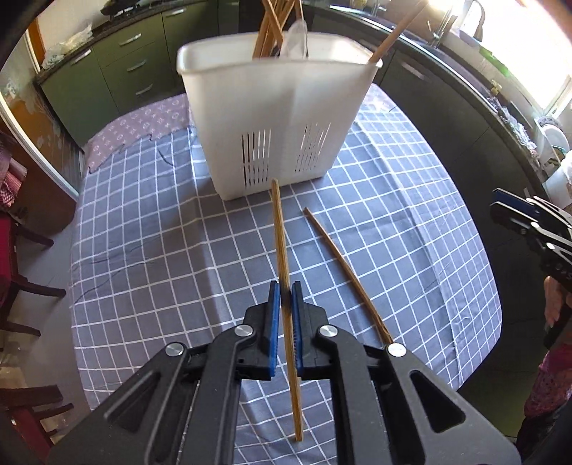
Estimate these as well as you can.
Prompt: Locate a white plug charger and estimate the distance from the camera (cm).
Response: The camera can't see the white plug charger from here.

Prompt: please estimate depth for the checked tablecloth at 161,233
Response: The checked tablecloth at 161,233 is at a depth of 21.4cm.

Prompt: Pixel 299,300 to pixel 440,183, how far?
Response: The real-world distance between pixel 299,300 and pixel 440,183 is approximately 33.2cm.

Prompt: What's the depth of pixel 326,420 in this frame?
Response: From where the picture was taken, pixel 326,420 is about 16.0cm away.

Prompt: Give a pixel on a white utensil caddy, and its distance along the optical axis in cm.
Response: 275,122, 14.8cm

